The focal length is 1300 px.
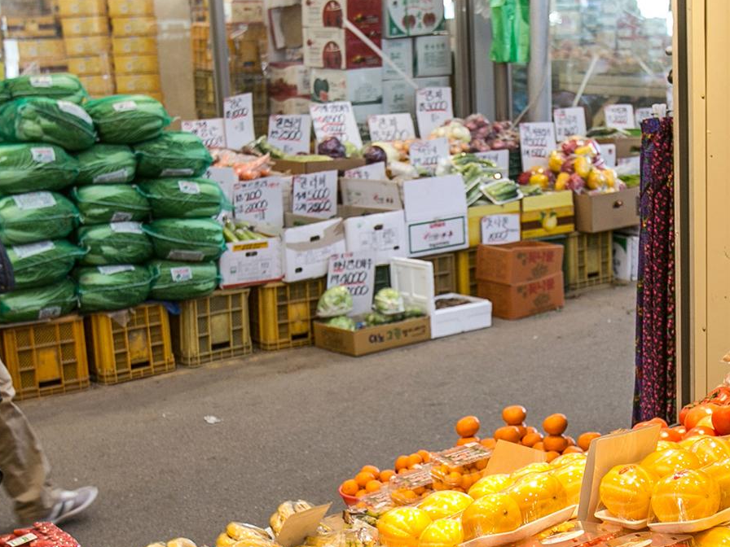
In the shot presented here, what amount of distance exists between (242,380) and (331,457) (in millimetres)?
1572

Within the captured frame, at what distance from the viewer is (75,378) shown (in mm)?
7293

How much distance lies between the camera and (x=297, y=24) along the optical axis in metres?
10.0

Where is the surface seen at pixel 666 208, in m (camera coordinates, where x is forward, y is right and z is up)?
(4.68, 1.09, 0.23)

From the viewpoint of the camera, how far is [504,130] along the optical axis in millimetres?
9919

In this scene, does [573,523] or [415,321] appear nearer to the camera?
[573,523]

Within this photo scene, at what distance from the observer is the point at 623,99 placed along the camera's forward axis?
38.2ft

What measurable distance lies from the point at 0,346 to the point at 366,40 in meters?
4.33

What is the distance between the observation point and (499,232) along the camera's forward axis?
28.7ft

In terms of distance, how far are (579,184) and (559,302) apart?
98cm

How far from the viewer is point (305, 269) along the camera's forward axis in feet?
26.2

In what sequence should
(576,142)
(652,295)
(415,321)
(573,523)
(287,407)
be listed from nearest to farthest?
(573,523) < (652,295) < (287,407) < (415,321) < (576,142)

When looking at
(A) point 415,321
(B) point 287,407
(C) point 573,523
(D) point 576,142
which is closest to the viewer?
(C) point 573,523

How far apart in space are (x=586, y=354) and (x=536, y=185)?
1961 millimetres

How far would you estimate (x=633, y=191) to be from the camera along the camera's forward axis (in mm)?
9359

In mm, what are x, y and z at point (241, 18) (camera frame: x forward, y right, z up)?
(9720, -888, 1834)

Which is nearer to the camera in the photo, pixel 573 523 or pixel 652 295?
pixel 573 523

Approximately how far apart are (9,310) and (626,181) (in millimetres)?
4898

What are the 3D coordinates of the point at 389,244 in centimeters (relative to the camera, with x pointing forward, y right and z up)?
(822, 15, 18)

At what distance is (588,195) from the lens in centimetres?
909

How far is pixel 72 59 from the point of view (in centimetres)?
901

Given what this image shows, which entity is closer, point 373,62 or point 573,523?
point 573,523

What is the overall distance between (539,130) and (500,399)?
344 cm
